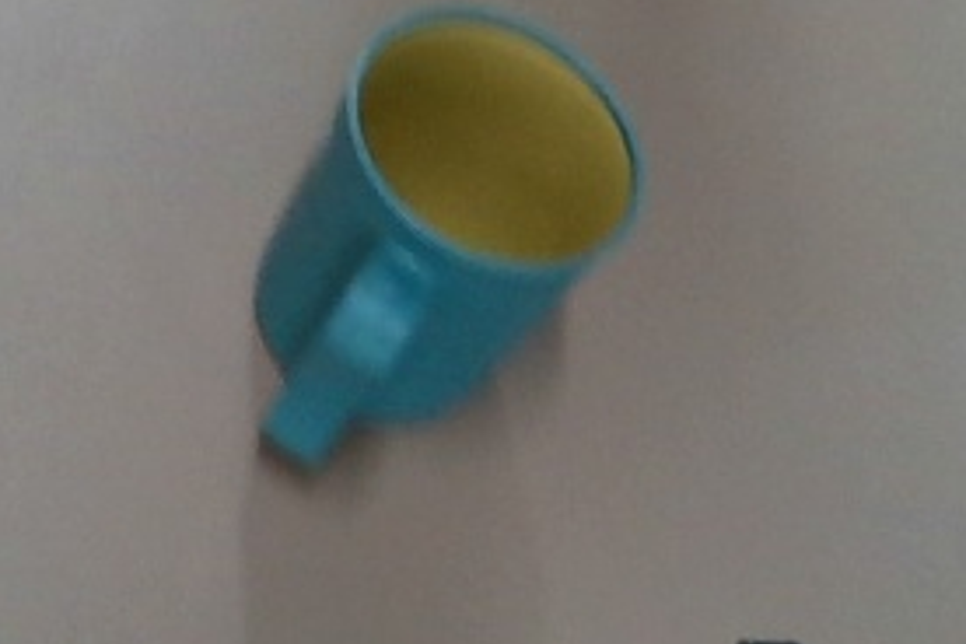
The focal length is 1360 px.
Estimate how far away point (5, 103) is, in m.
0.408
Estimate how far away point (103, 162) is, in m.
0.410
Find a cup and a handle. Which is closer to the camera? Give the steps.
Cup: pixel (470, 176), depth ≈ 38.1 cm
Handle: pixel (355, 351), depth ≈ 31.8 cm
Comparison: 31.8 < 38.1
Closer to the camera: handle
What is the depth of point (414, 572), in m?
0.371
